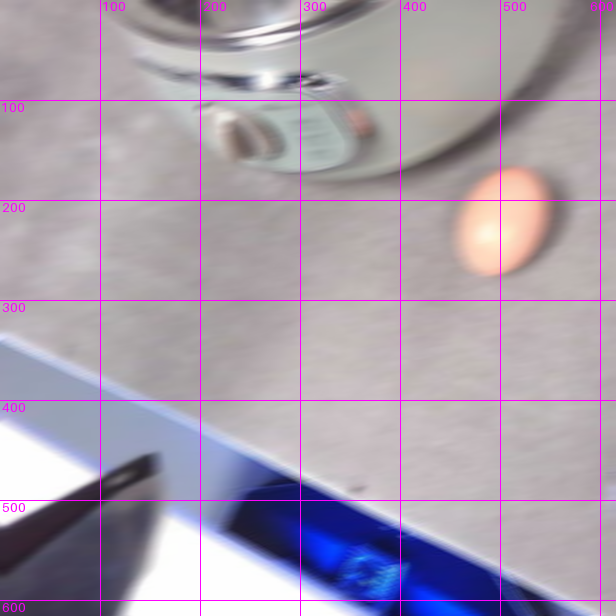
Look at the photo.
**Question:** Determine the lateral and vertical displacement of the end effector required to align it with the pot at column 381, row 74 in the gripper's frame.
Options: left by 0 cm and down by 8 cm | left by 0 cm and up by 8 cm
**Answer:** left by 0 cm and up by 8 cm

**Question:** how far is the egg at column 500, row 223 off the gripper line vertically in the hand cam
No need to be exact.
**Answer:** Up by 1 cm.

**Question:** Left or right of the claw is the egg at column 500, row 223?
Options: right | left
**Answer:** right

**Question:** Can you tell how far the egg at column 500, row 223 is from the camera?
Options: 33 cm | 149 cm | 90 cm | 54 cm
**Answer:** 33 cm

